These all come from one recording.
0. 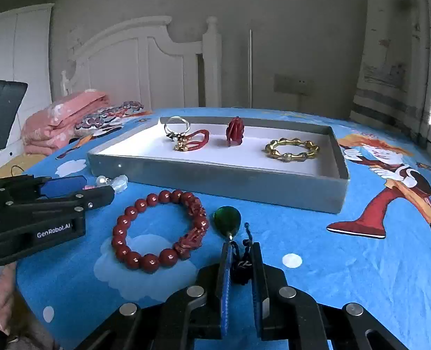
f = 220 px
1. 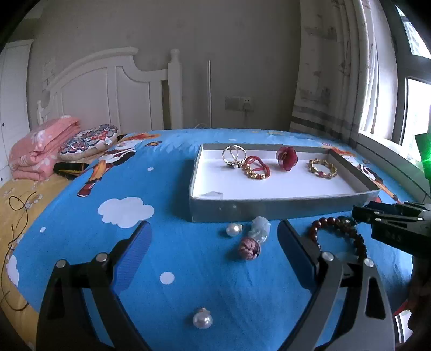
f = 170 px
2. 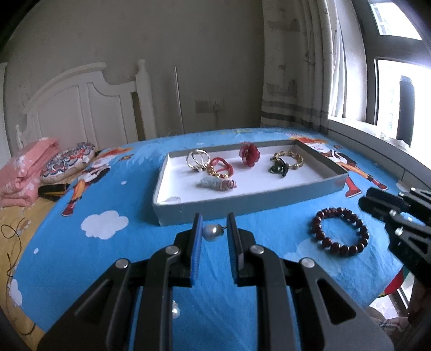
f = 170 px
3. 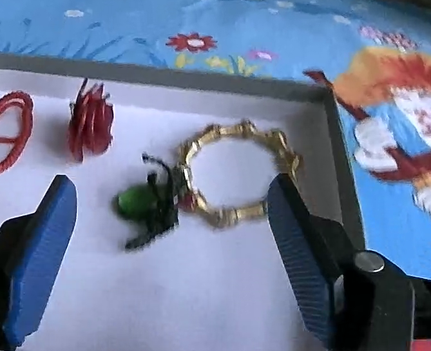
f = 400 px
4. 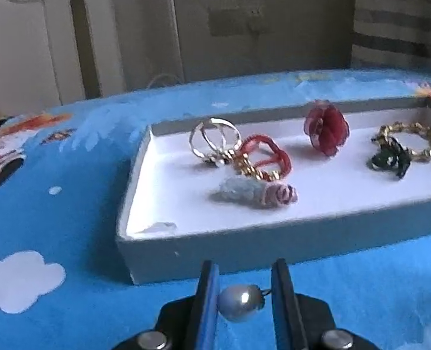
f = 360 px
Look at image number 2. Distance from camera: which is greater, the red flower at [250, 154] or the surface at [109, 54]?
the surface at [109, 54]
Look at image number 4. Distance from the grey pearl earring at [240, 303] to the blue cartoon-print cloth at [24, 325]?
14.2 cm
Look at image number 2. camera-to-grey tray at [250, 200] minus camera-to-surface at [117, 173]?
-14.8 cm
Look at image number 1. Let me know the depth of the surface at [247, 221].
17.9 cm
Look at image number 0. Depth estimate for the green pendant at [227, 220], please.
15.4 cm
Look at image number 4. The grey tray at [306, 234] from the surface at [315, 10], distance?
94.0 cm
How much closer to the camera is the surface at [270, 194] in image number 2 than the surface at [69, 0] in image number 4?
68.2 cm
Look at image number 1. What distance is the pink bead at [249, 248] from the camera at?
13.3 cm
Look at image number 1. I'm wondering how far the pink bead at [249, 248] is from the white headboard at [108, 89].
120.4 cm
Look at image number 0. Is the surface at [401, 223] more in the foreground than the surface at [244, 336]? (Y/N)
N
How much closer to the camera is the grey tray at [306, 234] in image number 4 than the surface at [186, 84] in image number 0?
88.6 cm
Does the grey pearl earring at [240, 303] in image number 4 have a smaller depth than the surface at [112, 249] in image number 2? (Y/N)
Y
